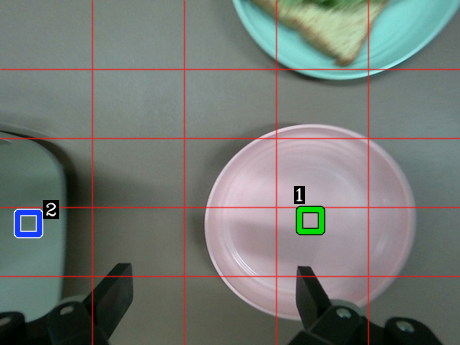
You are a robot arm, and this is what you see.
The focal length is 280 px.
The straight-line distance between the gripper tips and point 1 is sixteen centimetres.
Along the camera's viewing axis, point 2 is twenty-three centimetres out.
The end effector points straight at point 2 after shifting sixteen centimetres left and two centimetres up.
